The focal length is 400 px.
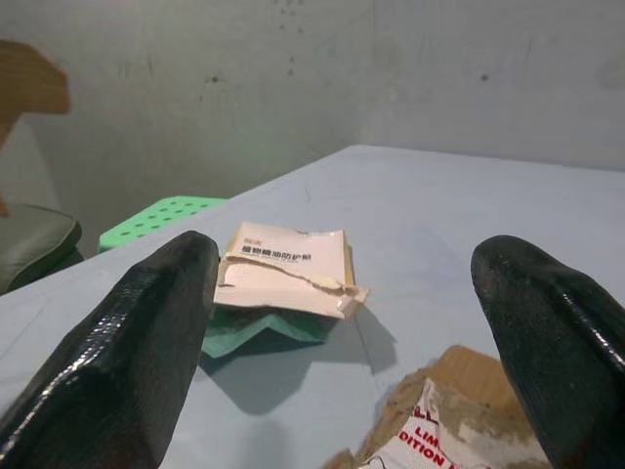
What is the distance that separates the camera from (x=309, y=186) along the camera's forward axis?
1.745ft

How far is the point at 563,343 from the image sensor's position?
6.8 cm

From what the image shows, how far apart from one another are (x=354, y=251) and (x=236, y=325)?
0.147 m

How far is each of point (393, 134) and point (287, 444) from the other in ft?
2.234

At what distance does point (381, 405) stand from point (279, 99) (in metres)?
0.724

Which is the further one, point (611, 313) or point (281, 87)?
point (281, 87)

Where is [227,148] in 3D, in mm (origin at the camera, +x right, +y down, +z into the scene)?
(-194, -190, 908)

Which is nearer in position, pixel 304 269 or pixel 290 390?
pixel 290 390

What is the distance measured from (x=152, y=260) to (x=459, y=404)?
15.5cm

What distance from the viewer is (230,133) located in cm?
88.9

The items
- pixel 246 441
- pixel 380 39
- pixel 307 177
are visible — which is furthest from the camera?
pixel 380 39

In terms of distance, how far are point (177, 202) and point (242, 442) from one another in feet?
2.442

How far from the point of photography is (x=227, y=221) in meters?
0.426

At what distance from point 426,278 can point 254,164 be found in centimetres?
64.9

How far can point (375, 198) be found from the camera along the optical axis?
0.476m

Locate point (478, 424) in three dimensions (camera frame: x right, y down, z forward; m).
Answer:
(0.069, 0.080, 0.164)

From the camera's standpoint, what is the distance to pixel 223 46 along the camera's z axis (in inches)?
32.65

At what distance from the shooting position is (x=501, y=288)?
0.088 metres

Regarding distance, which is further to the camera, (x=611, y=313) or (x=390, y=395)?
(x=390, y=395)

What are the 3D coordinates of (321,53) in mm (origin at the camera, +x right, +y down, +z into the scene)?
(20, -345, 767)

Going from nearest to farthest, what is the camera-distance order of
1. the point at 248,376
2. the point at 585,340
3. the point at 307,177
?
1. the point at 585,340
2. the point at 248,376
3. the point at 307,177

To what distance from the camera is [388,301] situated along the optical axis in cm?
28.0

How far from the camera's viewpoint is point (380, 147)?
77.8 cm
